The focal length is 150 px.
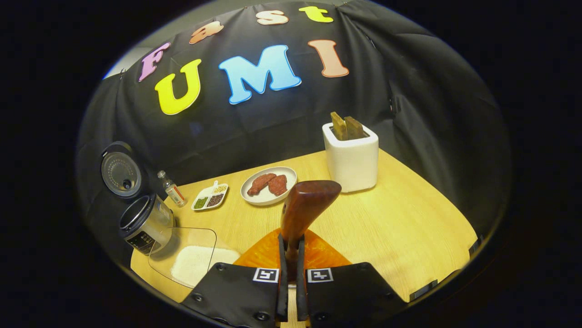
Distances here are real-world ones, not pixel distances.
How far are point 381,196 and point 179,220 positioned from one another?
26.10 inches

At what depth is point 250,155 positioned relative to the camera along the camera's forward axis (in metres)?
0.694

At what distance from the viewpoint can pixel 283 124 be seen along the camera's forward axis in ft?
2.132

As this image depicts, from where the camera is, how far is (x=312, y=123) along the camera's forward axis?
0.665 m

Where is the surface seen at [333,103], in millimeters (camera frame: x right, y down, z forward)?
(204, -353, 632)

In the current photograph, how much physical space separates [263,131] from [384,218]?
23.94 inches

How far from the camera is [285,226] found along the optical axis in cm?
9.8

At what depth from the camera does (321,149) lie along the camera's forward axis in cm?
72.9

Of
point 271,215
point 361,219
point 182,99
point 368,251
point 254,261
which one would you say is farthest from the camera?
point 182,99

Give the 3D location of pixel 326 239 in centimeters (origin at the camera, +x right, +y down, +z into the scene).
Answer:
(7.0, 16.2, 25.1)

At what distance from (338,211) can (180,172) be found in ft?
2.768

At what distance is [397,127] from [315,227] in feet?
2.702

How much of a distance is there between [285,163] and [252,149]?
0.643ft

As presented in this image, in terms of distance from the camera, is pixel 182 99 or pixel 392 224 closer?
pixel 392 224

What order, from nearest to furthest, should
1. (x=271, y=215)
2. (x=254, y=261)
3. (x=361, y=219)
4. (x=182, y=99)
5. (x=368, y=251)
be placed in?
(x=254, y=261), (x=368, y=251), (x=361, y=219), (x=271, y=215), (x=182, y=99)

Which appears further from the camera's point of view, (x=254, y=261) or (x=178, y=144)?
(x=178, y=144)

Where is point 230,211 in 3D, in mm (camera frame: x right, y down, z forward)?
(-186, 151, 397)

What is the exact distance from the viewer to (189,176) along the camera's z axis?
2.264 feet

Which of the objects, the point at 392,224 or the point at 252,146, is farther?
the point at 252,146

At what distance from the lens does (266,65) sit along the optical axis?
51.2cm

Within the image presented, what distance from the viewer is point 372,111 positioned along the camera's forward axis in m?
0.666

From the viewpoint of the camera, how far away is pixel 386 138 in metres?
0.747

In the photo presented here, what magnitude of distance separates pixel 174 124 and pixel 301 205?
82.1cm
